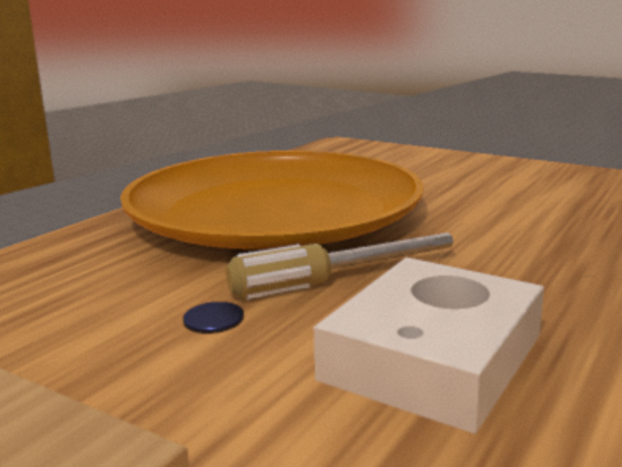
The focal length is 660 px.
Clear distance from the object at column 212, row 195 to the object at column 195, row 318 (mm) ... 34
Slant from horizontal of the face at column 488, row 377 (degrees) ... 89
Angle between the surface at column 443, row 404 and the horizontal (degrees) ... 90
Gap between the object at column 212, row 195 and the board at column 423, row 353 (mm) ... 44
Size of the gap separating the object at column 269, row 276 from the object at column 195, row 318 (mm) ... 4
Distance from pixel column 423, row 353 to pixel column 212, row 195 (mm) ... 220
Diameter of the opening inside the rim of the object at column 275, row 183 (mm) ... 147
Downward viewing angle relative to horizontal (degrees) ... 20
